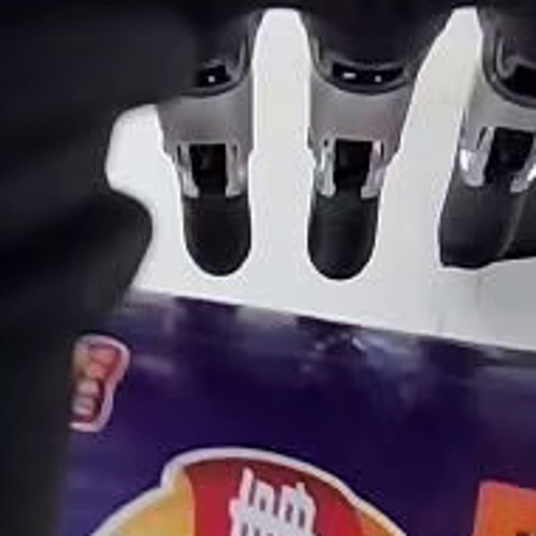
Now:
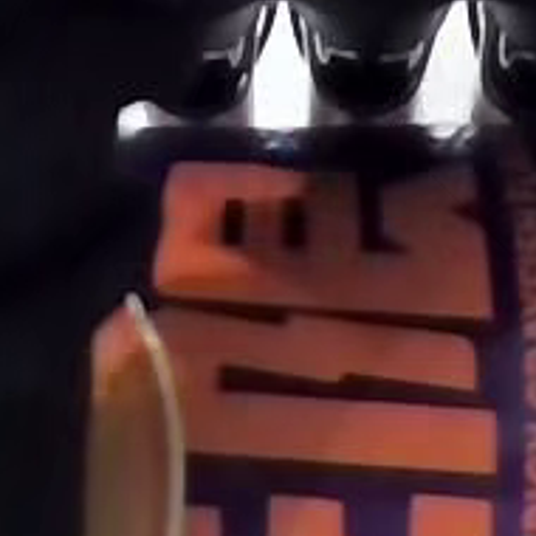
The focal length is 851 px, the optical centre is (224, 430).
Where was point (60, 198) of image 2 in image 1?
on the gripper
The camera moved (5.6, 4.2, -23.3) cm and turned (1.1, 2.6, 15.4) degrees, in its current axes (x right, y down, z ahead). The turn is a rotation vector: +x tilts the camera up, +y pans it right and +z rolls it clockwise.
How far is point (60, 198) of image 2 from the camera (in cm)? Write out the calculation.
In image 1: it moves with the camera, so can't triangulate
Depth ≈ 5.3 cm
